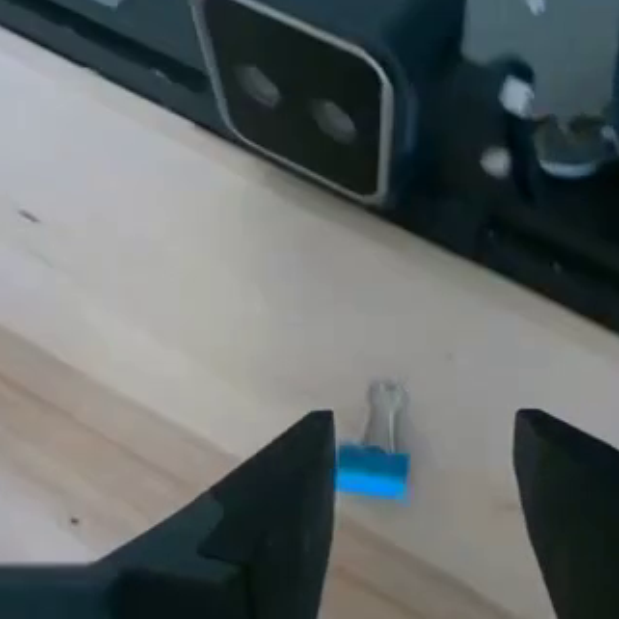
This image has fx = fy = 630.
What left-right shift would put the TCP in line with the small blue binder clip at (373, 465)? Roughly is fine.
Best guess: 1cm to the left.
End effector frame, image vertical: up or down toward the small blue binder clip at (373, 465)?
It has to go down to point at the small blue binder clip at (373, 465).
